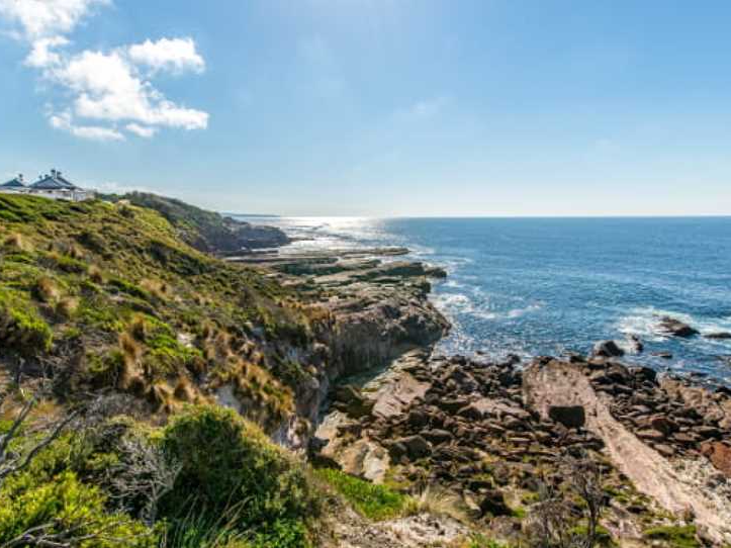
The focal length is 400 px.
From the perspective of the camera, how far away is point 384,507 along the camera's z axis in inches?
401

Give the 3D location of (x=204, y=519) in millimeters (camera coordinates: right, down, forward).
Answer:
(-2491, 3797, 6210)

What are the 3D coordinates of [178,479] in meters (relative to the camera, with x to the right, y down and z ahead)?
(-3.04, 3.34, 6.51)

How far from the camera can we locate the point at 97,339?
11.9m

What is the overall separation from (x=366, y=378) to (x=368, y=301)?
1228cm

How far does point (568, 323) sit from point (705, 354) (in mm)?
11728

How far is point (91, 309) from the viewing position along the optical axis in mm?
13289

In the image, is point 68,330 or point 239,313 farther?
point 239,313

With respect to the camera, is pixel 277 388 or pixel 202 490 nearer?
pixel 202 490

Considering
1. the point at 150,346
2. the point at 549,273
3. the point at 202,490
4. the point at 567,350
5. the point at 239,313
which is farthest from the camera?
the point at 549,273

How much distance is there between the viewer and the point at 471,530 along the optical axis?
9.15 m

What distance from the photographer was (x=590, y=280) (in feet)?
221

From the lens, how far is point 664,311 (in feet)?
156

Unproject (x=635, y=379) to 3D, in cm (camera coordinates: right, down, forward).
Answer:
(1946, 765, 2936)

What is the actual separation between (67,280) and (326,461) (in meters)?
12.2

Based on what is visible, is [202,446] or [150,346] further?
[150,346]

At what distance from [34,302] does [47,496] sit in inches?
388

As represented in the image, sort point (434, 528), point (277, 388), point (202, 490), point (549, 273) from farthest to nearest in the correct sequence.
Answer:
point (549, 273), point (277, 388), point (434, 528), point (202, 490)

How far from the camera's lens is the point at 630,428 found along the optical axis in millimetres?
22956

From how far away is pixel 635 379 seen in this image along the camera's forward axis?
29356 millimetres

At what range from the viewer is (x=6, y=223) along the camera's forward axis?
20.2 meters

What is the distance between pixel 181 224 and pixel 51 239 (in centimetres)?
5292

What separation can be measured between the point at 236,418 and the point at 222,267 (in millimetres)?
24576
